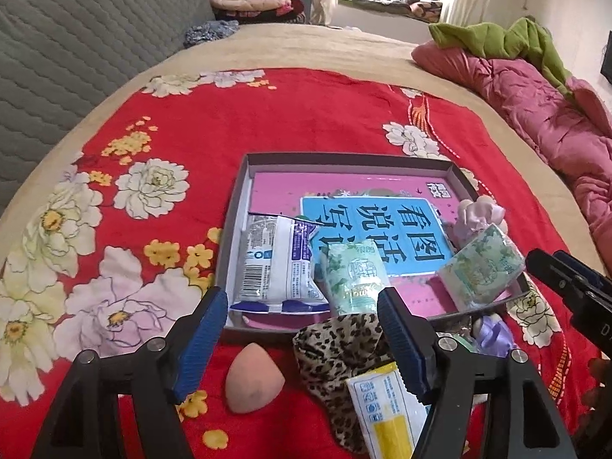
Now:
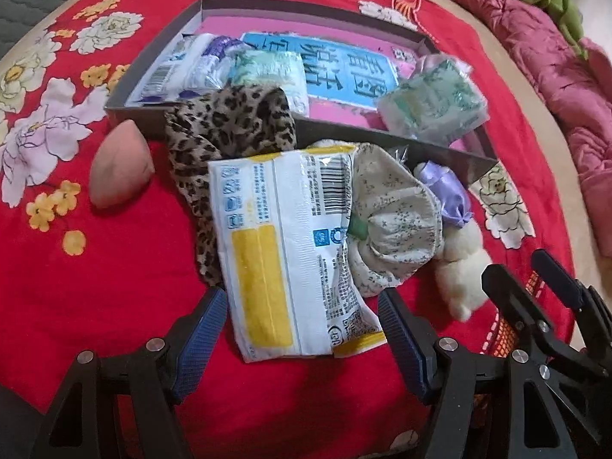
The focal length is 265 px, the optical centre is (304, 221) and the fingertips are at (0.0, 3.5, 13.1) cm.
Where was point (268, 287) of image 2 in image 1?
[401, 448]
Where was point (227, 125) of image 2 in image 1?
[351, 346]
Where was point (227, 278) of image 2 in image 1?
[371, 448]
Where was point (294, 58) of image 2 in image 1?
[372, 249]
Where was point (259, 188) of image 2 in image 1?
[391, 394]
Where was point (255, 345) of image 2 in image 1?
out of view
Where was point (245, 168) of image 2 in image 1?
[377, 382]
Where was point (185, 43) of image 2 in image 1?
[263, 234]
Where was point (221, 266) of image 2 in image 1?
[365, 442]
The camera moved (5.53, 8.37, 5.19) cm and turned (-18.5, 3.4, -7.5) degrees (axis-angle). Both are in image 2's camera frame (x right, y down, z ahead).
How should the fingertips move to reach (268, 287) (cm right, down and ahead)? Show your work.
Same point in image 1: (401, 448)
Lens distortion: too large to triangulate
Depth ≈ 11.5 cm
Right of the camera = (x - centre x) * depth / focal length = (268 - 304) * 11.5 / 265 = -1.6 cm
Down from the camera = (y - centre y) * depth / focal length = (287 - 221) * 11.5 / 265 = 2.9 cm
From the fingertips = (right, down, depth) - fingertips = (-1.6, 2.9, 11.5) - (0.0, 3.5, 13.1) = (-1.6, -0.6, -1.6) cm
Between the fingers? yes
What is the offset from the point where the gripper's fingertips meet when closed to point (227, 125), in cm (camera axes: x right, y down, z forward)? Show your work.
Same point in image 1: (351, 346)
Lens distortion: too large to triangulate
Depth ≈ 13.1 cm
Right of the camera ≈ -4.2 cm
Down from the camera ≈ -5.1 cm
From the fingertips = (right, down, depth) - fingertips = (-4.2, -5.1, 13.1) - (0.0, 3.5, 13.1) = (-4.2, -8.6, 0.0) cm
Between the fingers? no
